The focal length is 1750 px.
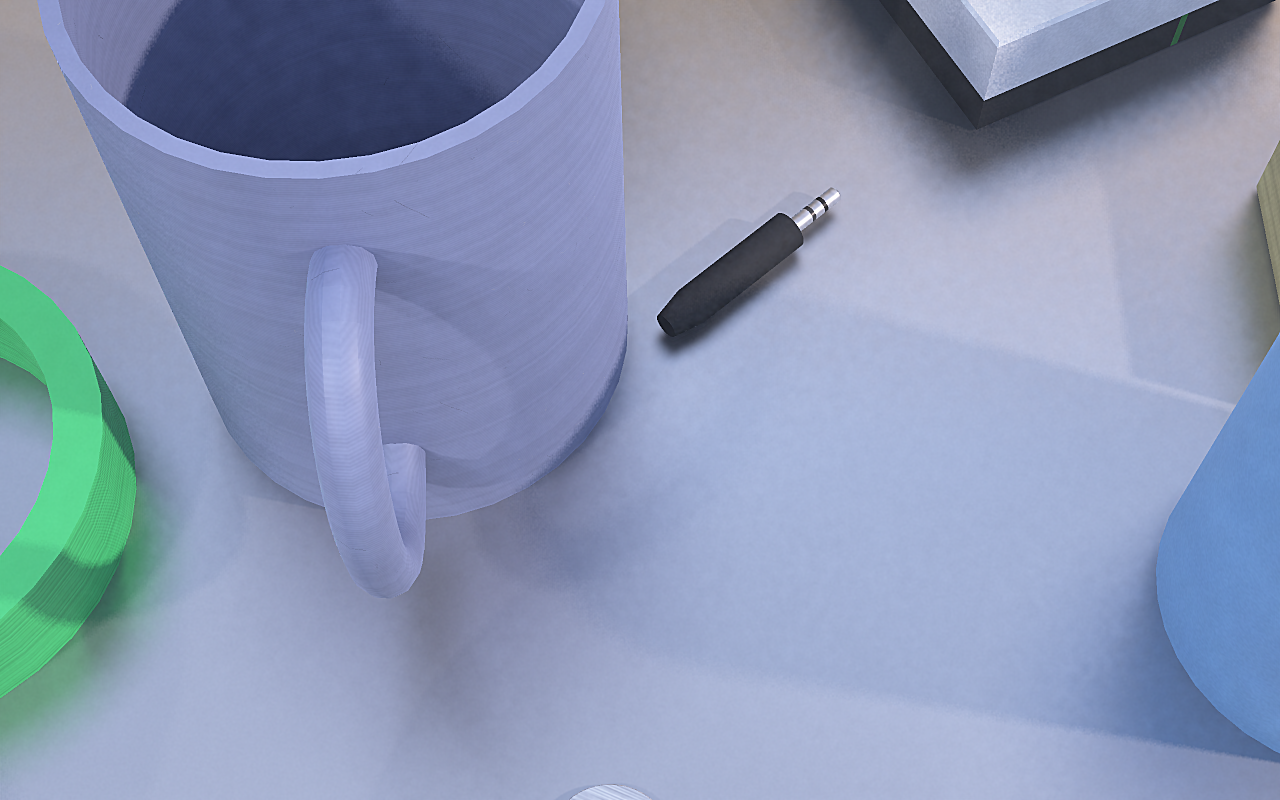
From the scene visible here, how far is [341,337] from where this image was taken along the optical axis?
0.818 ft

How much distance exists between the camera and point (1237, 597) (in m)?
0.296

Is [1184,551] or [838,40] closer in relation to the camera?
[1184,551]

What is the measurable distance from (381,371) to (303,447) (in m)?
0.038

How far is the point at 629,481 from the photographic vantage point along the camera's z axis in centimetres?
34.6

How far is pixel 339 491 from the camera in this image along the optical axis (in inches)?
10.07

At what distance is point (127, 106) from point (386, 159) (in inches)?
3.00

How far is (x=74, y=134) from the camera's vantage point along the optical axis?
0.389m

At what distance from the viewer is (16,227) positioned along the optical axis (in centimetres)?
37.7

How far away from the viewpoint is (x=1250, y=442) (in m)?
0.281

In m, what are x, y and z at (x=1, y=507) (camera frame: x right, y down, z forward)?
(-0.125, 0.021, 0.345)

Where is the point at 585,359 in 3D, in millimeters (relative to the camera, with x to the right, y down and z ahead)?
(-10, -8, 326)

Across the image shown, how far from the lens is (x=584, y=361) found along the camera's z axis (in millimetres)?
326

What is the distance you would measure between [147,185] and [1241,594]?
189mm

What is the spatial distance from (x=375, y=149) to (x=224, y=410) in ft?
0.235

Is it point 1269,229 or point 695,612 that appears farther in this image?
point 1269,229

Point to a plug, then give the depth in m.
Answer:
(741, 267), 0.360 m

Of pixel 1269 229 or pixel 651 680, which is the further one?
pixel 1269 229
